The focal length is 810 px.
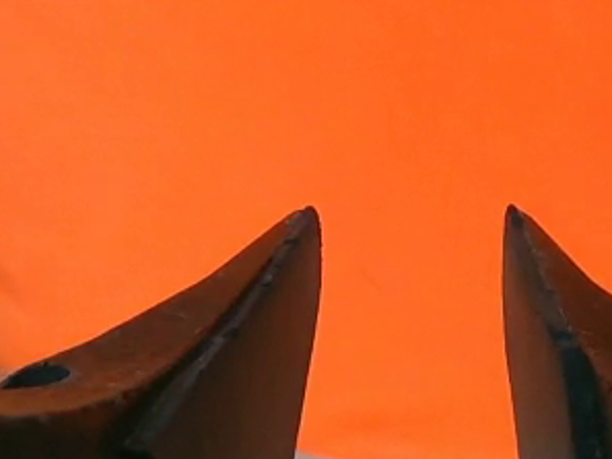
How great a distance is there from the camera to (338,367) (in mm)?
314

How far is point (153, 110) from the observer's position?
31.6 centimetres

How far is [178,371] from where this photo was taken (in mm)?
84

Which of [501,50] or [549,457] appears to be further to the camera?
[501,50]

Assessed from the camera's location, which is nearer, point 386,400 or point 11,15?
point 386,400

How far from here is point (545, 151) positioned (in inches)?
8.98

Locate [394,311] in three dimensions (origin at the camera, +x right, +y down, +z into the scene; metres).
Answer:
(0.031, 0.028, 0.287)

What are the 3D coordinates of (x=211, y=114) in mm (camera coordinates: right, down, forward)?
(-34, -42, 299)

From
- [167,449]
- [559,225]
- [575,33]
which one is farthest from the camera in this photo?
[559,225]

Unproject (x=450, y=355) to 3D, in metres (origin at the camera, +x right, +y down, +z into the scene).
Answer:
(0.050, 0.043, 0.280)

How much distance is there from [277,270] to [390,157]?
15.0cm

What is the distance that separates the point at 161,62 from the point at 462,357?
151 millimetres

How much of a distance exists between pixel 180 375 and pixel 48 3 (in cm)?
27.8

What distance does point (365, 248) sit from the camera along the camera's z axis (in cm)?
28.3

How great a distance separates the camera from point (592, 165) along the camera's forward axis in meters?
0.221

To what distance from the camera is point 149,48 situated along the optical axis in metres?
0.304

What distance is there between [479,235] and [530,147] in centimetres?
3.6

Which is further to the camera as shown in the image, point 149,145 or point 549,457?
point 149,145

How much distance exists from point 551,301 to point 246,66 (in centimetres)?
20.1

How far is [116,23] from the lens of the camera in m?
0.308

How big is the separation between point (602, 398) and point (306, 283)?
0.249 feet

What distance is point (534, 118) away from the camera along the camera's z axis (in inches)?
8.87

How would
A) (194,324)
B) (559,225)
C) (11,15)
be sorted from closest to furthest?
(194,324) < (559,225) < (11,15)
